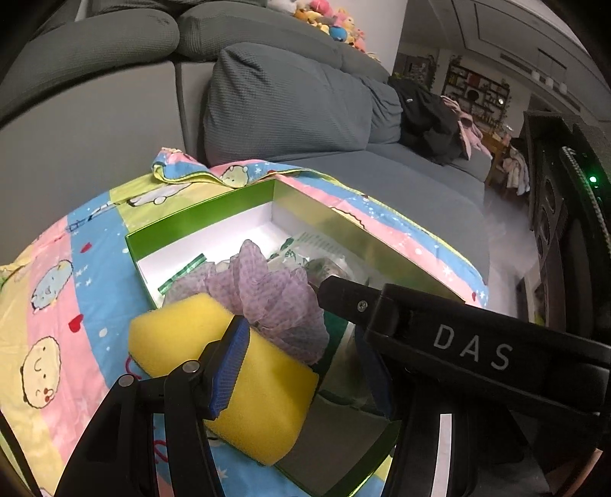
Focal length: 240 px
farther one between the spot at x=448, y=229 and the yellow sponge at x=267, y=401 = The spot at x=448, y=229.
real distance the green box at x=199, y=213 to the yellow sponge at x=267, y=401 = 8 inches.
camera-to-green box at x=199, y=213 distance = 9 inches.
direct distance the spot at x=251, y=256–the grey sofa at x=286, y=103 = 19 inches.
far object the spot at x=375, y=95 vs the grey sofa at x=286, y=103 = The spot at x=375, y=95.
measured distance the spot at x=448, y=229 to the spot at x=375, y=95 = 29 inches.
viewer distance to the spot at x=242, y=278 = 5 inches.
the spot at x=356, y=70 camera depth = 32 inches.
